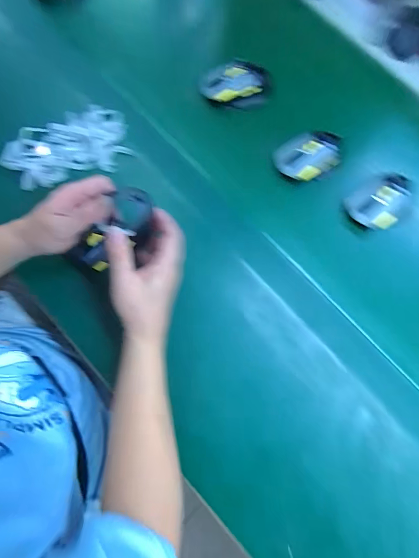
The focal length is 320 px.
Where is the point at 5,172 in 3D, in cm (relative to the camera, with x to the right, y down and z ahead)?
(-30.5, -16.0, 47.4)

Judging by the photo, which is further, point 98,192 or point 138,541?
point 98,192

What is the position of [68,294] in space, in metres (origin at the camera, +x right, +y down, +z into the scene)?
(-0.197, 0.021, 0.448)

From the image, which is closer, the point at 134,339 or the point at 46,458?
the point at 46,458

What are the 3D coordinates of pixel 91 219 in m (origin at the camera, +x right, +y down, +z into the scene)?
(-0.127, -0.064, 0.344)

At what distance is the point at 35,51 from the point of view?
2.125 ft

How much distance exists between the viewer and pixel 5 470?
0.810ft

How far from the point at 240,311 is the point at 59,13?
2.142 feet

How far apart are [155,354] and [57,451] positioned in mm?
131

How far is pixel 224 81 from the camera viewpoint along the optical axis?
503mm

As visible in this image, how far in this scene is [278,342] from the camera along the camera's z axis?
1.424ft

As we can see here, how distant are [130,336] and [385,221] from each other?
0.393 metres

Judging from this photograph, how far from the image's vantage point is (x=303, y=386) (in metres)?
0.426

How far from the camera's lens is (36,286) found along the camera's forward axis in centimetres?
45.6

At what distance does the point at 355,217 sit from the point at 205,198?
0.755ft

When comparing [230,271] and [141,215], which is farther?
[230,271]

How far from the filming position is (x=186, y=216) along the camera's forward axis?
49.4cm

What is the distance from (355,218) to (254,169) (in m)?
0.172

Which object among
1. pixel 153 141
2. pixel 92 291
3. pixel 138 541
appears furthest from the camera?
pixel 153 141

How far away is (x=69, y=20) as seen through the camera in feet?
1.972

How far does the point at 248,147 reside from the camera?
1.700 feet

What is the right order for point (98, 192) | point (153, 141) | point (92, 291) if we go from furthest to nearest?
point (153, 141) > point (92, 291) > point (98, 192)

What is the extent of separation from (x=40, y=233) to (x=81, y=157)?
17.2cm
